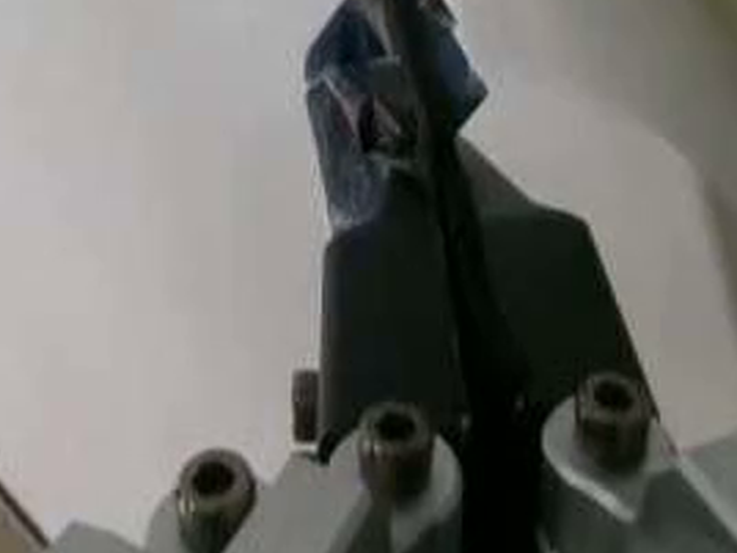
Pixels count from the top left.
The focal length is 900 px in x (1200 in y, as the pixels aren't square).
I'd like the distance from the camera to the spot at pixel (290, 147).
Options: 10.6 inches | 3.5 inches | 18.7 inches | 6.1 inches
18.7 inches
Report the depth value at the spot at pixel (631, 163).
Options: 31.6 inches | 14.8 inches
14.8 inches
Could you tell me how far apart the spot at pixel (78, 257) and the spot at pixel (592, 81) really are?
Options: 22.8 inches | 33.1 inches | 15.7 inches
15.7 inches
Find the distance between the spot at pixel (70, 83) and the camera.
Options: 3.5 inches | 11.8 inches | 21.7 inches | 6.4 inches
21.7 inches
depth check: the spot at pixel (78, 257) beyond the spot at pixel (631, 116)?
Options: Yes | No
Yes
